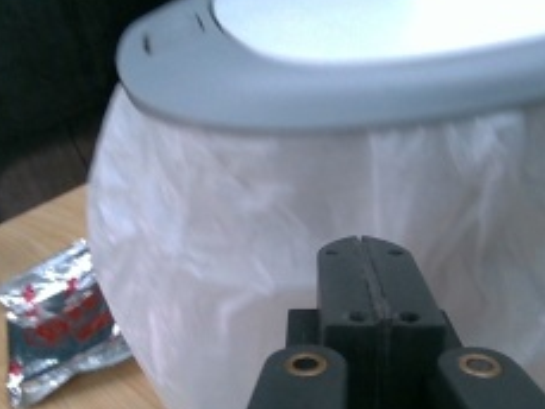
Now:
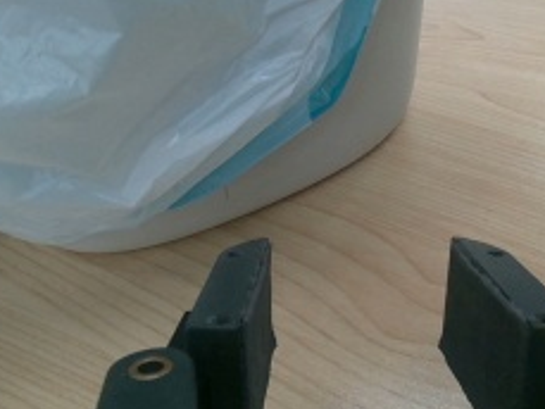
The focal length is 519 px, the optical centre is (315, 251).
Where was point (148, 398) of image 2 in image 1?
on the gripper
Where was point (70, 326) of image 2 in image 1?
out of view
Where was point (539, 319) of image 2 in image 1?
on the gripper
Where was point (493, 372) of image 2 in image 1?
on the gripper
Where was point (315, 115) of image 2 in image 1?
out of view
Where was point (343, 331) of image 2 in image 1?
out of view
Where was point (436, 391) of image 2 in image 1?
out of view
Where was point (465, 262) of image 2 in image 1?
on the gripper
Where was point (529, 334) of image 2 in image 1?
on the gripper
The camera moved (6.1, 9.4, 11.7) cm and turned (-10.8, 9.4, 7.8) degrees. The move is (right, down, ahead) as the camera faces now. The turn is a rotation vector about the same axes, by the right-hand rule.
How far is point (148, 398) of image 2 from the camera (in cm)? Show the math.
Match in image 1: it moves with the camera, so can't triangulate
Depth by eye ≈ 6.3 cm
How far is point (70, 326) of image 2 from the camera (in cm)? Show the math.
Match in image 1: out of view, so can't triangulate
Depth by eye ≈ 17.3 cm
